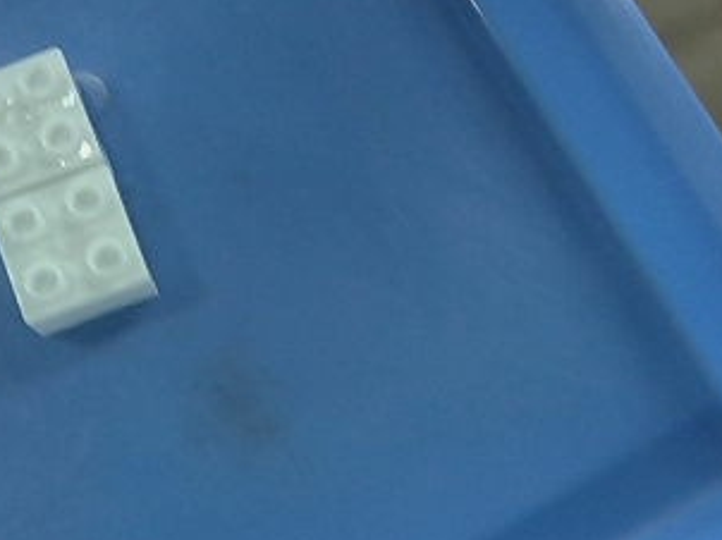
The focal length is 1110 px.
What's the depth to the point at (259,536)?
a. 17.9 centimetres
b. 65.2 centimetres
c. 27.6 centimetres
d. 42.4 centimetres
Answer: c
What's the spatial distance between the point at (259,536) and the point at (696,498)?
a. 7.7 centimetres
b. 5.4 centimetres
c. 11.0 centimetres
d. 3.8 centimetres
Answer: c
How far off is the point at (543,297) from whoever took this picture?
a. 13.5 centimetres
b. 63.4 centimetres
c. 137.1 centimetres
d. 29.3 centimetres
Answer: d
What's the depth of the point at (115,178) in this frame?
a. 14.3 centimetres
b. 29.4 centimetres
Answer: b
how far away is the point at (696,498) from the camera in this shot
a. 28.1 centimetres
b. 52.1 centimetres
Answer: a
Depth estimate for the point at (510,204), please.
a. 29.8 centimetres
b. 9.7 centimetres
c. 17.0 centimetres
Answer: a
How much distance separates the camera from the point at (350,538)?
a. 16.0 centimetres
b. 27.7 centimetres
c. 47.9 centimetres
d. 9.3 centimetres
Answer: b
